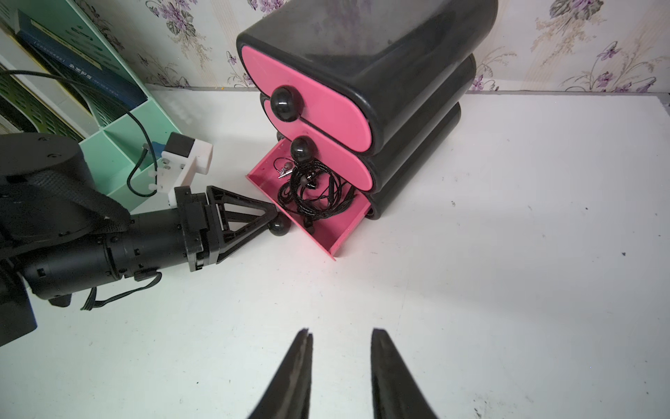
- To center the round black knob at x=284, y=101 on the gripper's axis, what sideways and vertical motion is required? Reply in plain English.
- The sideways and vertical offset from the gripper's axis to the round black knob at x=284, y=101 is 48 millimeters left and 74 millimeters up.
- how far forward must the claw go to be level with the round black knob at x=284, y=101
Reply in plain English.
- The fingertips would draw even with the round black knob at x=284, y=101 after a forward move of 165 millimeters.
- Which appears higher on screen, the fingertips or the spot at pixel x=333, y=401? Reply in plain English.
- In the shot, the fingertips appear higher than the spot at pixel x=333, y=401.
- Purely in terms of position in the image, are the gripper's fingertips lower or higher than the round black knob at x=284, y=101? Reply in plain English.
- The gripper's fingertips are lower in the image.
